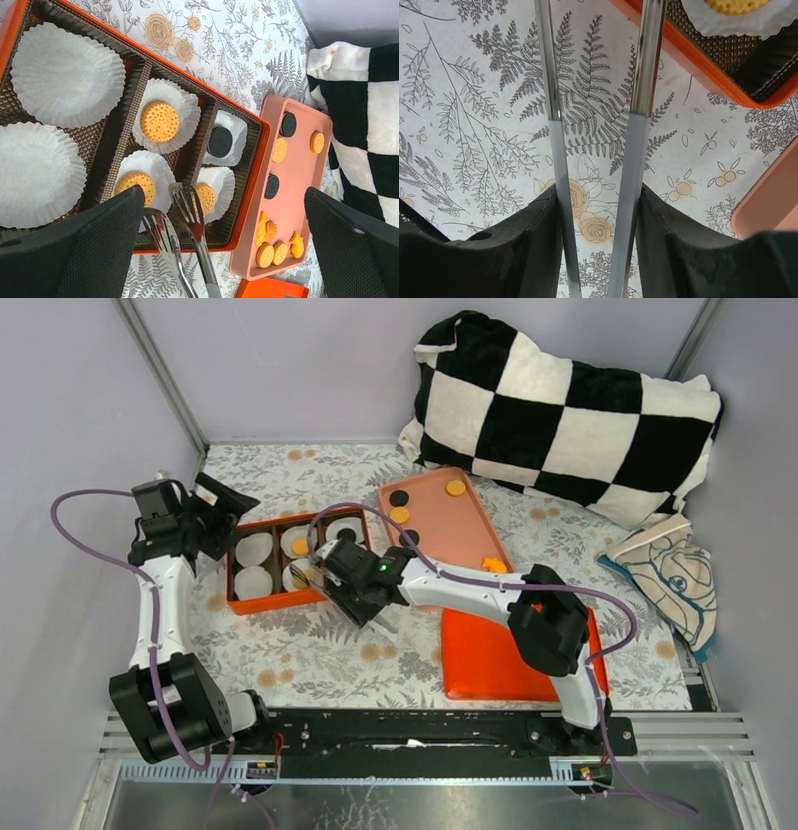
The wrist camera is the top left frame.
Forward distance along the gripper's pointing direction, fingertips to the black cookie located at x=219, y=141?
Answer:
193 mm
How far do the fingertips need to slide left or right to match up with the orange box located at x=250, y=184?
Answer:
right 35 mm
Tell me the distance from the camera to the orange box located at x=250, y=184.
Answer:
416 mm
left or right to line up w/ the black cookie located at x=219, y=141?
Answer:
left
